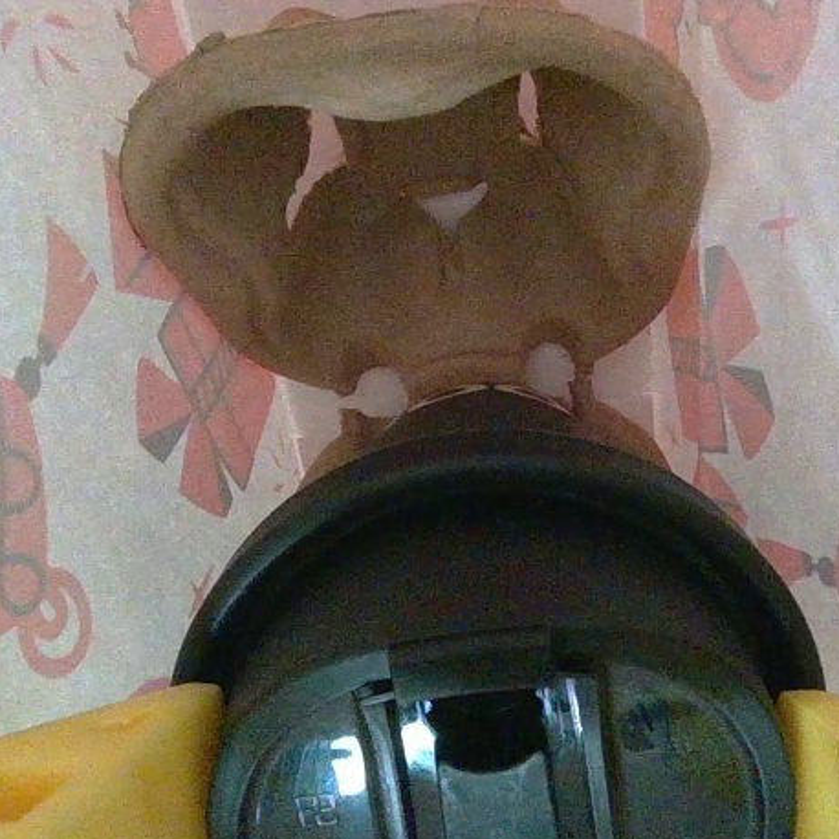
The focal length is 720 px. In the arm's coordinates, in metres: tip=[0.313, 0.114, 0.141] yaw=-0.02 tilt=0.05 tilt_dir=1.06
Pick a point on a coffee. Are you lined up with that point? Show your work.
Coffee: at (497, 623)
Where the gripper would land: (500, 723)
Offset right in the picture ≈ 0.000 m
Offset up in the picture ≈ 0.025 m
Picture right, in the arm's axes = (cos(yaw), sin(yaw)) = (cos(-0.02), sin(-0.02)) = (1.000, -0.020)
Picture up, in the arm's axes = (-sin(yaw), cos(yaw)) = (0.020, 1.000)
Move = offset right × picture right + offset up × picture up = 0.000 × (1.000, -0.020) + 0.025 × (0.020, 1.000) = (0.001, 0.025) m
New position = tip + move = (0.313, 0.114) + (0.001, 0.025) = (0.314, 0.139) m
Length of the move = √(0.001² + 0.025²) = 0.025 m
Lined up (within 0.02 m)? 0.025 ≥ 0.02, so no
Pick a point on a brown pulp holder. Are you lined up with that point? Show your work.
Brown pulp holder: at (414, 202)
Where the gripper would land: (500, 723)
Offset right in the picture ≈ -0.017 m
Offset up in the picture ≈ 0.059 m
Picture right, in the arm's axes = (cos(yaw), sin(yaw)) = (cos(-0.02), sin(-0.02)) = (1.000, -0.020)
Picture up, in the arm's axes = (-sin(yaw), cos(yaw)) = (0.020, 1.000)
Move = offset right × picture right + offset up × picture up = -0.017 × (1.000, -0.020) + 0.059 × (0.020, 1.000) = (-0.016, 0.059) m
New position = tip + move = (0.313, 0.114) + (-0.016, 0.059) = (0.297, 0.173) m
Length of the move = √((-0.016)² + 0.059²) = 0.061 m
Lined up (within 0.02 m)? 0.061 ≥ 0.02, so no
